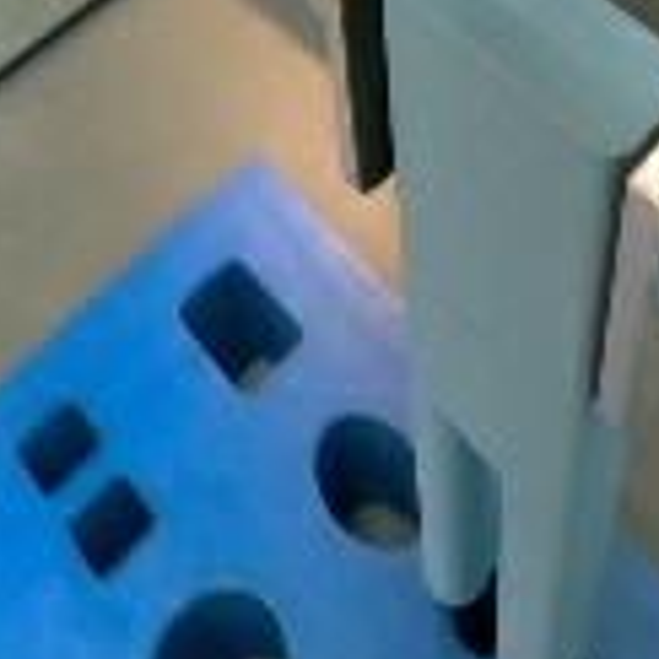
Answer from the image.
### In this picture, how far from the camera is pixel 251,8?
47.6cm.

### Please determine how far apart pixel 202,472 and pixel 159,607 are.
3.7cm.

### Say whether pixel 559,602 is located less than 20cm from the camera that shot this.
Yes.

